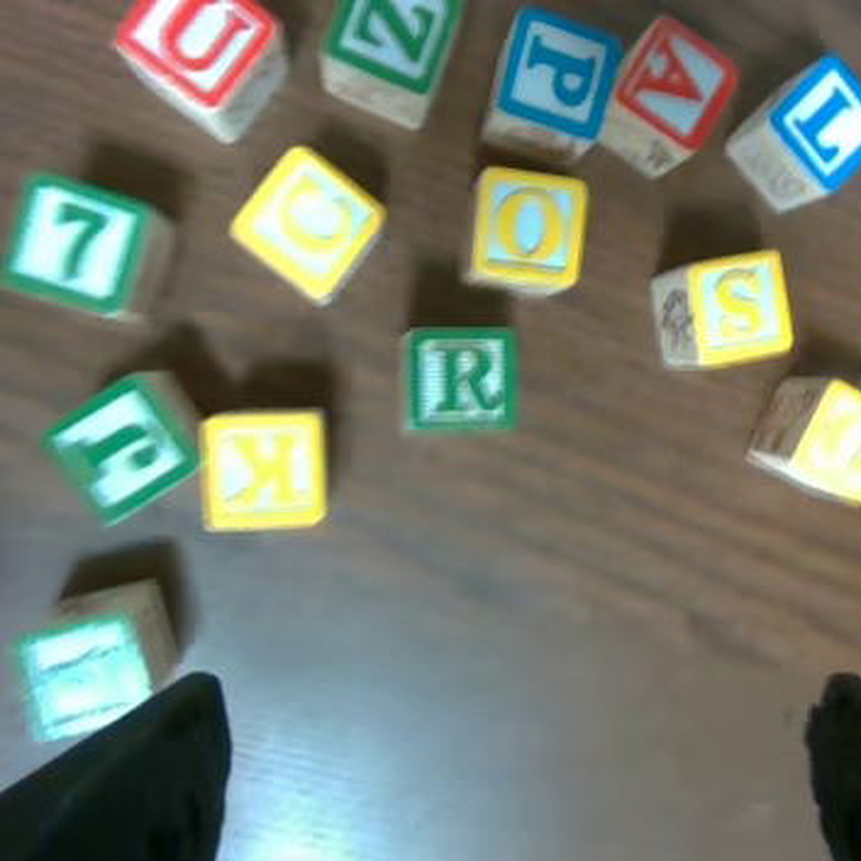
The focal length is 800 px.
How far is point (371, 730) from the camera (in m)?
0.256
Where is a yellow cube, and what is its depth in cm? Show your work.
Pixel: (308, 220)
Edge pixels: (259, 186), (359, 260)
Span in the image = √((359 − 259)² + (260 − 186)²) = 124 px
True span ≈ 3.2 cm
Distance = focal length × true span ÷ span in the image = 800 × 3.2 ÷ 124 = 20.6 cm
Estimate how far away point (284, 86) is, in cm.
23.4
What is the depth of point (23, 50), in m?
0.221
